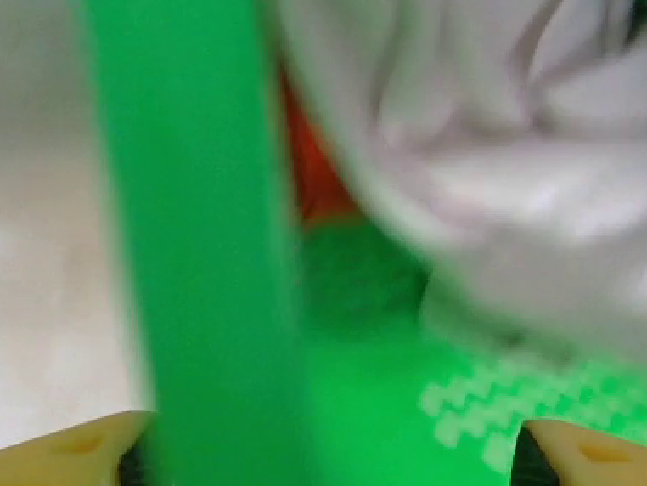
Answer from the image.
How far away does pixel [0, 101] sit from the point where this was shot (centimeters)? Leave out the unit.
13.7

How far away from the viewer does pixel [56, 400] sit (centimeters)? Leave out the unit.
14.6

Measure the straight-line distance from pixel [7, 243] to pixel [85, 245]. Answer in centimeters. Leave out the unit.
1.5

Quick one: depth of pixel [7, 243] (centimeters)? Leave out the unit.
14.0

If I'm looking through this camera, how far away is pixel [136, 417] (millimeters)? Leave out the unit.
89

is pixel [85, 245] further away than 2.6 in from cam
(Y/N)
Y

